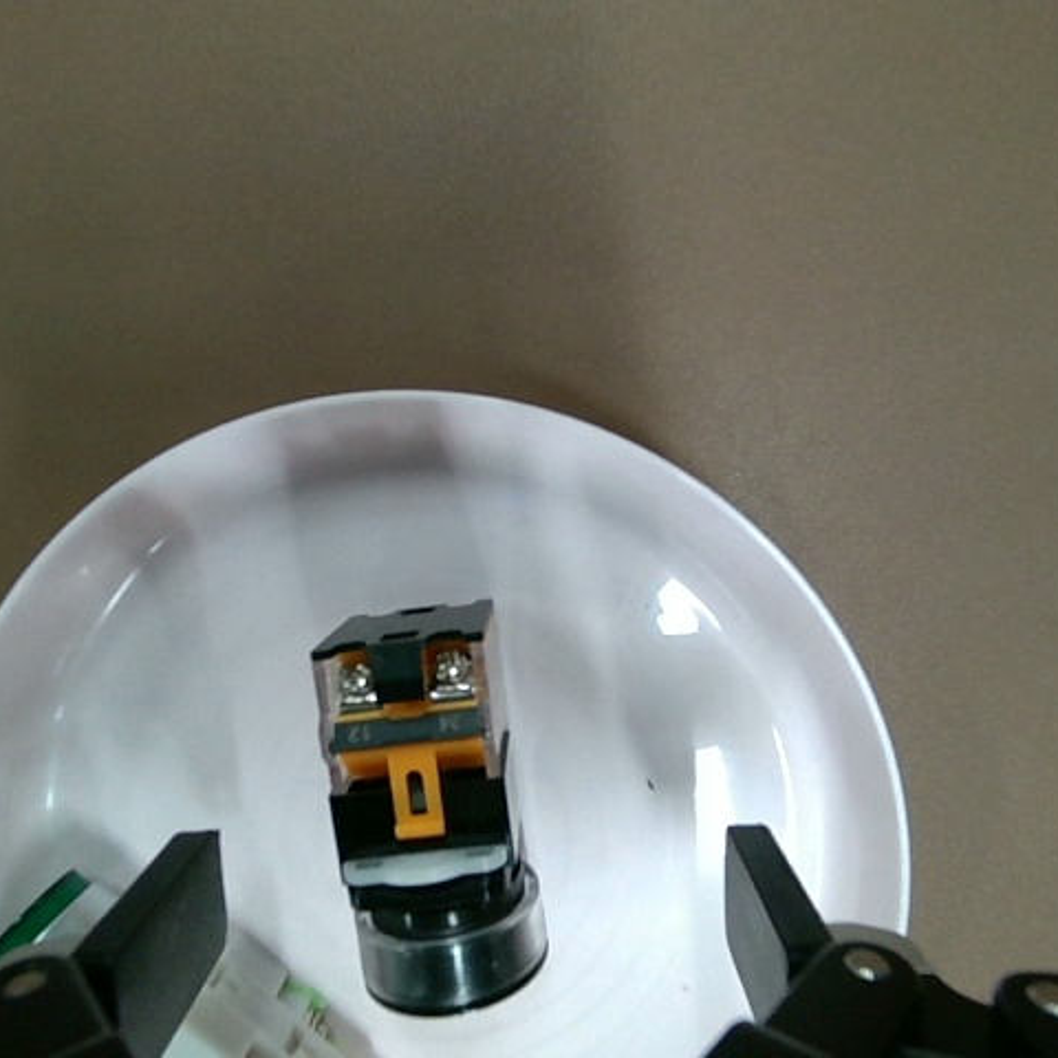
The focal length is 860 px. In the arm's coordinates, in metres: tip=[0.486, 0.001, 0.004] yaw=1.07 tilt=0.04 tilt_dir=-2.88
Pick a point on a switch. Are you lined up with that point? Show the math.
Switch: at (413, 772)
Spot straight below the gripper: (473, 843)
Offset right in the picture ~ -0.007 m
Offset up in the picture ~ 0.023 m
Picture right, in the arm's axes = (cos(yaw), sin(yaw)) = (cos(1.07), sin(1.07)) = (0.480, 0.877)
Picture up, in the arm's axes = (-sin(yaw), cos(yaw)) = (-0.877, 0.480)
Move = offset right * picture right + offset up * picture up = -0.007 * (0.480, 0.877) + 0.023 * (-0.877, 0.480) = (-0.024, 0.005) m
New position = tip + move = (0.486, 0.001) + (-0.024, 0.005) = (0.462, 0.006) m
Distance to move = sqrt((-0.024)**2 + 0.005**2) = 0.025 m
Lined up (within 0.02 m)? 0.025 >= 0.02, so no
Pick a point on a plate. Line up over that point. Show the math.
Plate: at (702, 574)
Spot straight below the gripper: (473, 843)
Offset right in the picture ~ 0.044 m
Offset up in the picture ~ 0.050 m
Picture right, in the arm's axes = (cos(yaw), sin(yaw)) = (cos(1.07), sin(1.07)) = (0.480, 0.877)
Picture up, in the arm's axes = (-sin(yaw), cos(yaw)) = (-0.877, 0.480)
Move = offset right * picture right + offset up * picture up = 0.044 * (0.480, 0.877) + 0.050 * (-0.877, 0.480) = (-0.023, 0.063) m
New position = tip + move = (0.486, 0.001) + (-0.023, 0.063) = (0.463, 0.064) m
Distance to move = sqrt((-0.023)**2 + 0.063**2) = 0.067 m
Lined up before the move (within 0.02 m)? 0.067 >= 0.02, so no
